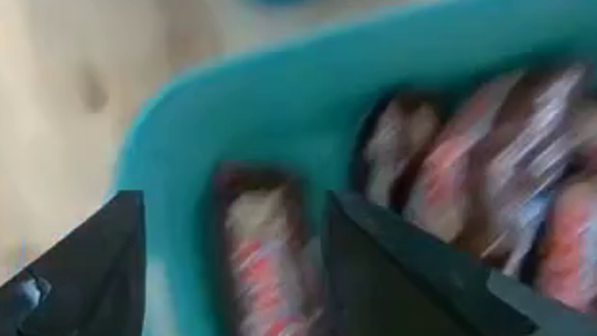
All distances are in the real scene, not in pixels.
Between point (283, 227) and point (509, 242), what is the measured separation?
0.235 feet

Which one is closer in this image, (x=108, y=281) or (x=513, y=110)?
(x=108, y=281)

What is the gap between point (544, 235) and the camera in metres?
0.217

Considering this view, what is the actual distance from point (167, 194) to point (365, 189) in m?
0.068

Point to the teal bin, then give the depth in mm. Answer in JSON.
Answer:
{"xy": [501, 198], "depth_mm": 205}

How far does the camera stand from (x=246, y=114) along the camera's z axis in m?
0.214

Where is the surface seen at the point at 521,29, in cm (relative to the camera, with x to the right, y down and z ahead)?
(6.9, -4.4, 20.9)

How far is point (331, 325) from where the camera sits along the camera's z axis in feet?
0.746

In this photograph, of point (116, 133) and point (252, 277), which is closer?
point (252, 277)

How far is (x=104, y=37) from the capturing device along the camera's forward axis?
260 mm

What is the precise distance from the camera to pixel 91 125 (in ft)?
0.833

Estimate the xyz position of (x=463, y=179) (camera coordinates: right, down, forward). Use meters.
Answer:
(0.049, 0.003, 0.205)

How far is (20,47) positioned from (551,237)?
0.218m

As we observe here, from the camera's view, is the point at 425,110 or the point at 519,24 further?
the point at 425,110

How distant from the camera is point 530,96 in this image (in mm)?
220

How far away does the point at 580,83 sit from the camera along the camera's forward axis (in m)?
0.223

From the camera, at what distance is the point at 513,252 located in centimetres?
20.9
